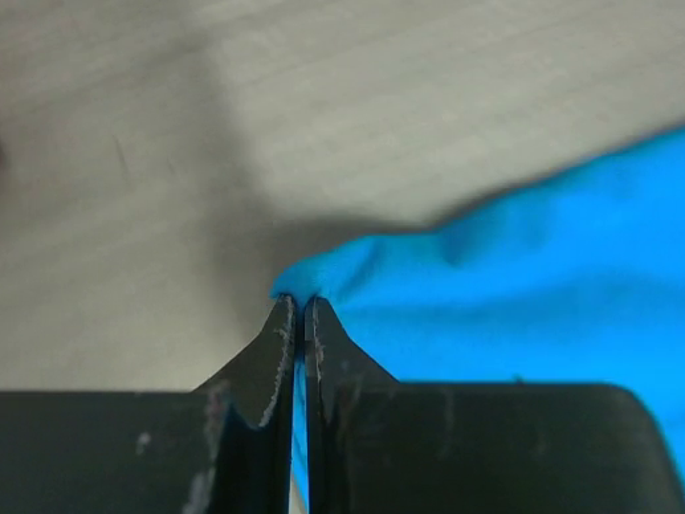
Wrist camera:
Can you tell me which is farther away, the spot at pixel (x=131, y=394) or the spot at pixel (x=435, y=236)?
the spot at pixel (x=435, y=236)
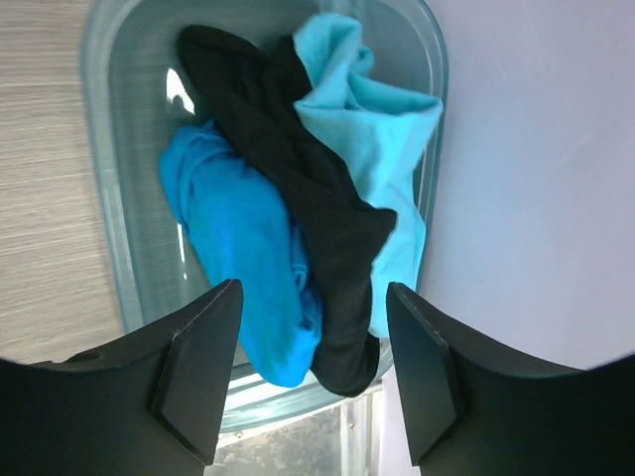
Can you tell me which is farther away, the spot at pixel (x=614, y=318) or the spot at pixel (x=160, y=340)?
the spot at pixel (x=614, y=318)
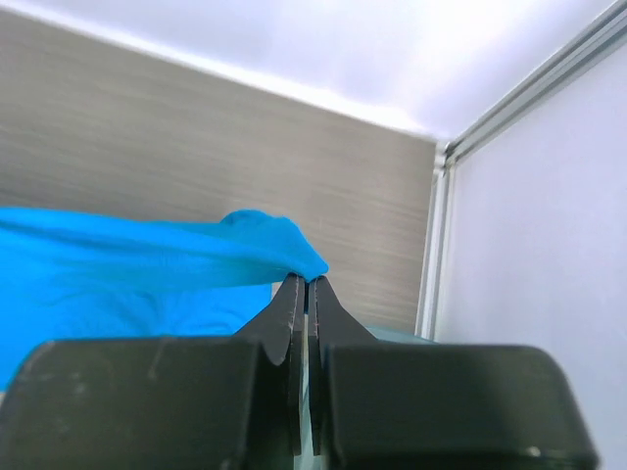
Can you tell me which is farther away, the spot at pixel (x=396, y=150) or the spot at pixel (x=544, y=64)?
the spot at pixel (x=396, y=150)
